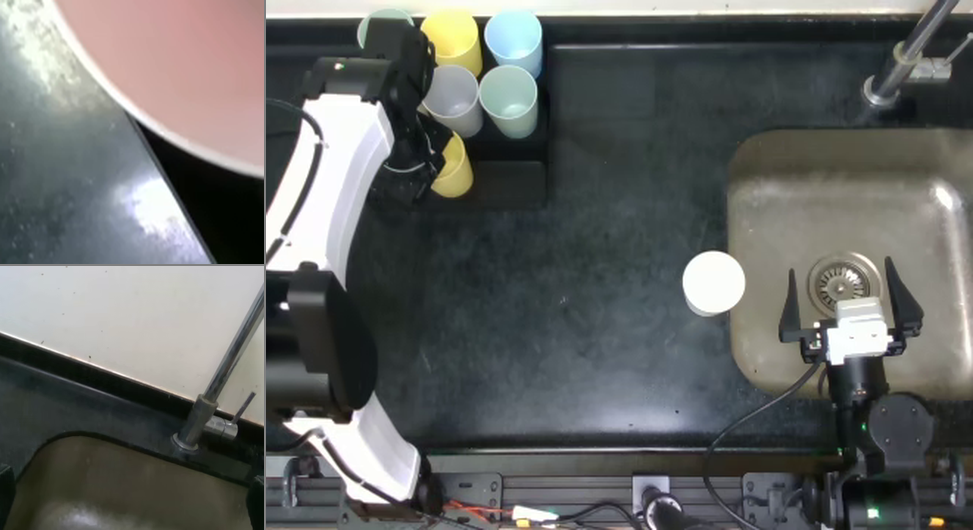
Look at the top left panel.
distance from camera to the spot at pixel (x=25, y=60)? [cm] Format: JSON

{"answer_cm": 17.1}

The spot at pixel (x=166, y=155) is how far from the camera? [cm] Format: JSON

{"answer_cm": 16.6}

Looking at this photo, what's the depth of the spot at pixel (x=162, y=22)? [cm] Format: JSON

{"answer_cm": 9.5}

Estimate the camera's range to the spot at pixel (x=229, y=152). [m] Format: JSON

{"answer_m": 0.070}

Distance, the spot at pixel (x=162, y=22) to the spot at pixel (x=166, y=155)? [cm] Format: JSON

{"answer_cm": 7.6}

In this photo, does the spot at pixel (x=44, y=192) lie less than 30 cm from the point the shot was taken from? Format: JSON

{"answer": true}

